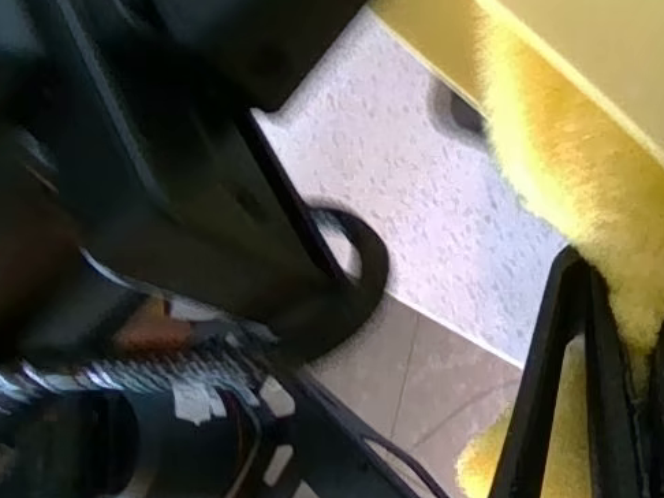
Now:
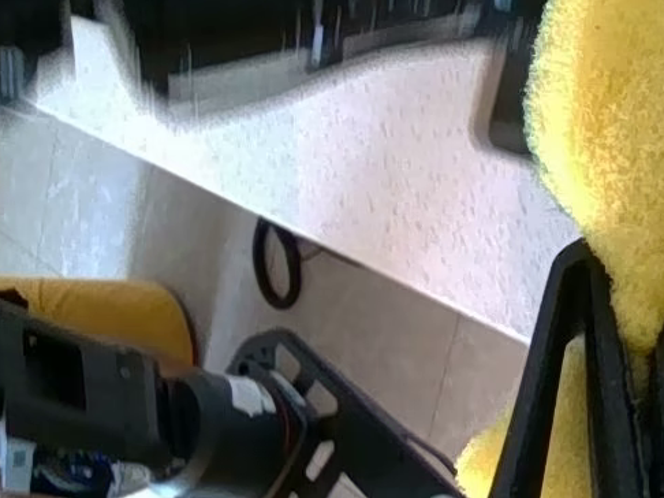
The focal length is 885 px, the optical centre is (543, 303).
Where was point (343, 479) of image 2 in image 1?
[304, 487]
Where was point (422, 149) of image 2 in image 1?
[376, 126]
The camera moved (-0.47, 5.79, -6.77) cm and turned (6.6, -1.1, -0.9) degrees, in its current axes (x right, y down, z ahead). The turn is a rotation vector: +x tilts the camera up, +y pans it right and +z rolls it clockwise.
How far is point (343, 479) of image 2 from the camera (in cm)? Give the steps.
Match in image 1: (304, 487)
Lens distortion: small
Without the rotation = (304, 487) rotated by (-6.6, 1.1, 0.9) degrees = (311, 591)
Disparity in y = 591 - 479 = 112 px
Pixels from centre = 591 - 303 = 288 px
Depth = (focal length * move down - pixels from centre * move ahead) / disparity = (885 * 5.79 - 288 * (-6.77)) / 112 = (5124.15 - (-1949.76)) / 112 = 7073.91 / 112 = 63.2 cm
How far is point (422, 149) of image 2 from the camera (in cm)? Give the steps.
Match in image 1: (376, 126)
Lens distortion: small
Without the rotation = (376, 126) rotated by (-6.6, 1.1, 0.9) degrees = (398, 228)
Disparity in y = 228 - 149 = 79 px
Pixels from centre = 228 - 303 = -75 px
Depth = (focal length * move down - pixels from centre * move ahead) / disparity = (885 * 5.79 - (-75) * (-6.77)) / 79 = (5124.15 - 507.75) / 79 = 4616.4 / 79 = 58.4 cm
